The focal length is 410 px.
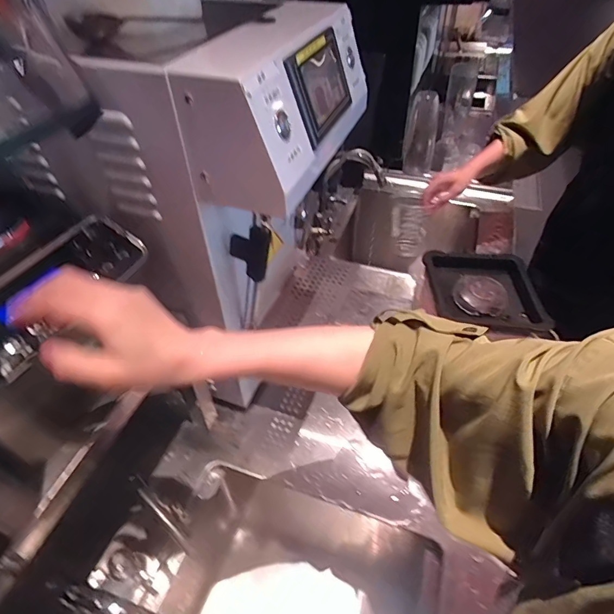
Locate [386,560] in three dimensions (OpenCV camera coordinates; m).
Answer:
(0.154, 0.492, 0.795)

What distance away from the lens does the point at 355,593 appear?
0.786m

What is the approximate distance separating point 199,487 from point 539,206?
2349mm

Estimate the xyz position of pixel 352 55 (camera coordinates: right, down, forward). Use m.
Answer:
(0.059, -0.321, 0.523)

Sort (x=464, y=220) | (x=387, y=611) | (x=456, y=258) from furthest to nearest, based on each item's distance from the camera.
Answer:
(x=464, y=220) → (x=387, y=611) → (x=456, y=258)

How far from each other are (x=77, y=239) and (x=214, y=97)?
19.0 centimetres

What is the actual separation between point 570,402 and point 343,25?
48.5 centimetres

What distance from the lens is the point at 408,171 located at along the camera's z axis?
50.62 inches

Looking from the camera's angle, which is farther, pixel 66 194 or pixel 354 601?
pixel 354 601

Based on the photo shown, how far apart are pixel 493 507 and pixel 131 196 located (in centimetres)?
45.8

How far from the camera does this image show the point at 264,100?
35.3 cm

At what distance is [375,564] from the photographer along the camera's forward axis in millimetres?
798

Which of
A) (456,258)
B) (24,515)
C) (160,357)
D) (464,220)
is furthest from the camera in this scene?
(464,220)

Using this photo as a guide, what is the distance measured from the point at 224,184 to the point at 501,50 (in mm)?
2587

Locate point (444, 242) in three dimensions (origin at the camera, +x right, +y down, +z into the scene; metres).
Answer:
(0.412, -0.193, 1.227)

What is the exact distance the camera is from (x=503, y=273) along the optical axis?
628mm

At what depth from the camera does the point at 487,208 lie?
1159 millimetres

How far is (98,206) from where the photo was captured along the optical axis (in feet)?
1.575

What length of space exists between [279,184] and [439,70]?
205.2 centimetres

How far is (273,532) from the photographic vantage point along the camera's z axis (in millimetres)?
821

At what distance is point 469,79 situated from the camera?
55.92 inches

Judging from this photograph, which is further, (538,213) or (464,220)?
(538,213)

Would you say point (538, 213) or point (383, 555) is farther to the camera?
point (538, 213)
